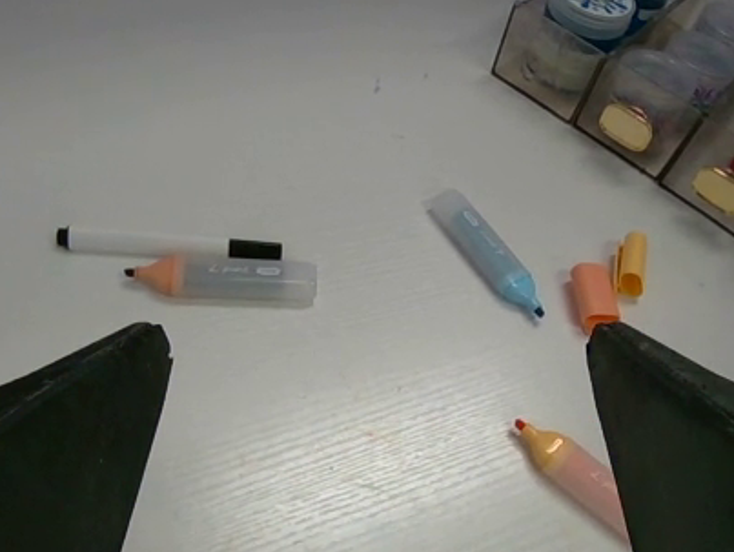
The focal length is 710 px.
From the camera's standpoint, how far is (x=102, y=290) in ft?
1.260

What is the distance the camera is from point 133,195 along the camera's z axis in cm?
42.6

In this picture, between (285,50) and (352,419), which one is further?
(285,50)

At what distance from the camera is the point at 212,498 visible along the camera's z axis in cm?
33.0

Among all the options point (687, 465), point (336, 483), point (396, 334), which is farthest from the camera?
point (396, 334)

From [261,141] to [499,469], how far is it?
0.840ft

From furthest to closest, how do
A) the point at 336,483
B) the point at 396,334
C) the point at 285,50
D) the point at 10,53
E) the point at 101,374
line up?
the point at 285,50, the point at 10,53, the point at 396,334, the point at 336,483, the point at 101,374

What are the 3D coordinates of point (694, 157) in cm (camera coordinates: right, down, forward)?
(22.9, -8.2, 48.2)

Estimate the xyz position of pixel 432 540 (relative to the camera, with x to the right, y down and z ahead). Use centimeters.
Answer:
(3.1, 12.3, 33.4)

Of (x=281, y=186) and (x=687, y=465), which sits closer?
(x=687, y=465)

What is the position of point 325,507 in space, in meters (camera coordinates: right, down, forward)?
(-0.019, 0.108, 0.336)

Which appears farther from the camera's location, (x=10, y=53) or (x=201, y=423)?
(x=10, y=53)

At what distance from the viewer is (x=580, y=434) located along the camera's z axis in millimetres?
380

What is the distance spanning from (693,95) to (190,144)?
0.354m

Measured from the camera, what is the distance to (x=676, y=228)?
1.609 feet

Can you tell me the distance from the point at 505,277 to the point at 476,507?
0.450 feet

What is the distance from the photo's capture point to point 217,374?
14.44 inches

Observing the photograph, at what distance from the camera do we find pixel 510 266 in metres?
0.424

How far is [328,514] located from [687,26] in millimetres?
514

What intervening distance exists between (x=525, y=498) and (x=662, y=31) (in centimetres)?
39.8

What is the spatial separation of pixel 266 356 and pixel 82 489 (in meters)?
0.261

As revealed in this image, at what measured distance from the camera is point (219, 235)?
41.9 cm

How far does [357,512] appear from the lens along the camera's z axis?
0.336m
